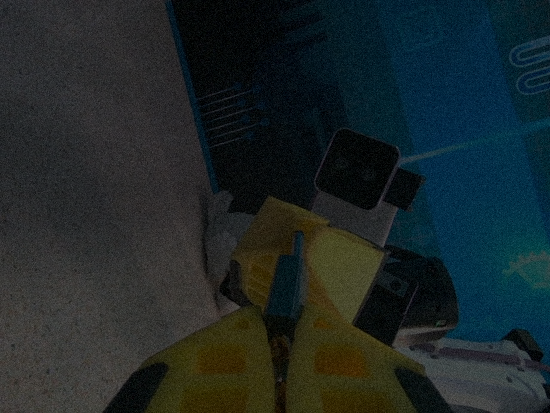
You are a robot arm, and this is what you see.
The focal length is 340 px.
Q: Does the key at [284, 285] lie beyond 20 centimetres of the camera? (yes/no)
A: No.
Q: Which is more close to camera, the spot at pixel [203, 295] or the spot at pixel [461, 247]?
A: The spot at pixel [203, 295].
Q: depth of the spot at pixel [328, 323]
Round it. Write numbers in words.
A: Eight centimetres.
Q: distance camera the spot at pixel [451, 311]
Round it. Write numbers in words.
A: Twenty-four centimetres.
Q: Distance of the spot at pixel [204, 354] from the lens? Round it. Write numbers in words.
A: Seven centimetres.
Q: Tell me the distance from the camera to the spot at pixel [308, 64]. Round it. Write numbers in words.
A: Seventy centimetres.
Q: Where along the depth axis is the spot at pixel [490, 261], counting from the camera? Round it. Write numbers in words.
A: Sixty-four centimetres.
